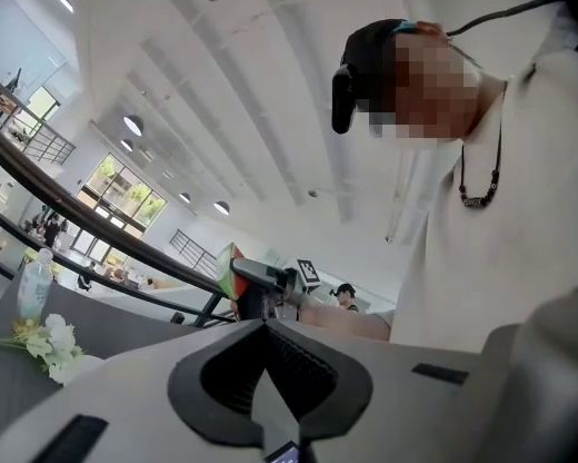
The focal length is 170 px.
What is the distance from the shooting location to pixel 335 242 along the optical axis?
446.0 centimetres

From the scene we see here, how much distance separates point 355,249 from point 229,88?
14.592ft

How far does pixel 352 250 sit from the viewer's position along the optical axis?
4.15 metres

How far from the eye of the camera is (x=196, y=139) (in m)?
4.14

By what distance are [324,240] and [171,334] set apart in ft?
14.14

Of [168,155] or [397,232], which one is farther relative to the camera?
[168,155]

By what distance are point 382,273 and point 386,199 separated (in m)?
1.63

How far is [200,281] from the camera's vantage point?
0.83m

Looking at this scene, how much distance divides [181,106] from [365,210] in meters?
5.16

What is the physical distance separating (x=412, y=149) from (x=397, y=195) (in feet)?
3.20

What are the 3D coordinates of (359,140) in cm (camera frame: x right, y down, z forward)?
(115.6, -144.3, 246.9)

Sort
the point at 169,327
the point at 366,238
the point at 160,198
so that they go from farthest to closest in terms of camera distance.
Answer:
the point at 160,198 → the point at 366,238 → the point at 169,327

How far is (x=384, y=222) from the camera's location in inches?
146.30

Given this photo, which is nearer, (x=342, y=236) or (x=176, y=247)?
(x=342, y=236)

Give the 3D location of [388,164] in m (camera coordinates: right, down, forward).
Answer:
(1.655, -1.100, 2.527)

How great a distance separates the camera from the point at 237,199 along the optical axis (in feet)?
21.94

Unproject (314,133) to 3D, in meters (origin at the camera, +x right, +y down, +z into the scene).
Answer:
(0.483, -1.770, 2.810)

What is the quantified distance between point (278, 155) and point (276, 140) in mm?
383

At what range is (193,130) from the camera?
3.83 metres

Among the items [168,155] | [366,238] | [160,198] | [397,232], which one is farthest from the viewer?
[160,198]

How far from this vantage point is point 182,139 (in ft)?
13.44

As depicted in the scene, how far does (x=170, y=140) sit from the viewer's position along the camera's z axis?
4.39m
